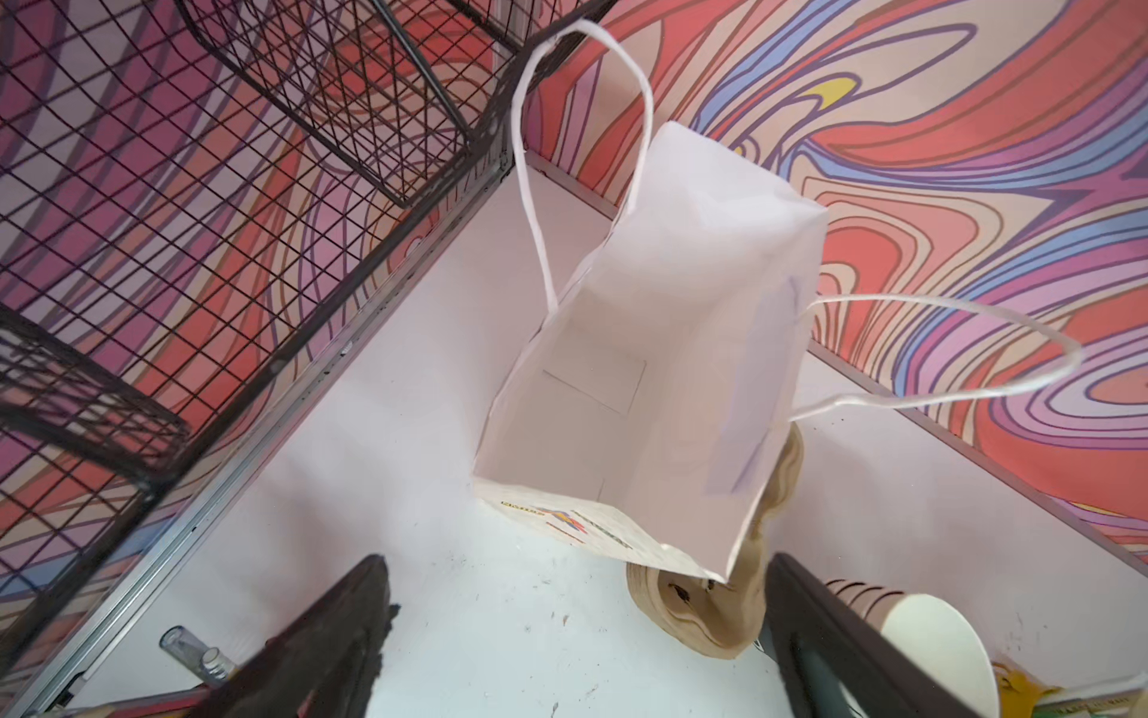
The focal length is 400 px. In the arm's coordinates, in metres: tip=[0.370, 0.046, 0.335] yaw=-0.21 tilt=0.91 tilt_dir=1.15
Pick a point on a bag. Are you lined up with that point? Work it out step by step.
Bag: pixel (595, 407)
Where the gripper would land if lowered vertically: (488, 551)
Gap right in the image ≈ 0.107 m
Gap up in the image ≈ 0.137 m
Image right, in the arm's axes = (cos(yaw), sin(yaw)) = (cos(-0.21), sin(-0.21)) = (0.978, -0.208)
Image up, in the arm's axes = (-sin(yaw), cos(yaw)) = (0.208, 0.978)
Move = gap right * image right + gap up * image up = 0.107 * (0.978, -0.208) + 0.137 * (0.208, 0.978) = (0.133, 0.112) m
Target = tip + move = (0.370, 0.046) + (0.133, 0.112) = (0.503, 0.158) m
Length of the move = sqrt(0.133^2 + 0.112^2) = 0.174 m
Lined up (within 0.02 m)? 0.174 >= 0.02, so no
